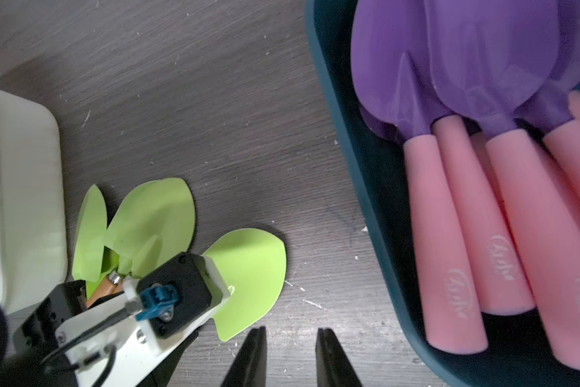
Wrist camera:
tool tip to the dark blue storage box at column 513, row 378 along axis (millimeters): 12
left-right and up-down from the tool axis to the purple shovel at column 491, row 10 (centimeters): 10.1 right, then 11.0 up
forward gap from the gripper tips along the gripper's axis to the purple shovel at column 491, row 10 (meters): 0.097
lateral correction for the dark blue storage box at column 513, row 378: right
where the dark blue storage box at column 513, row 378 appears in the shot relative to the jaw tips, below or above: below
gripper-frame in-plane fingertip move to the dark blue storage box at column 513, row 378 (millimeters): 106 right, then 42 down
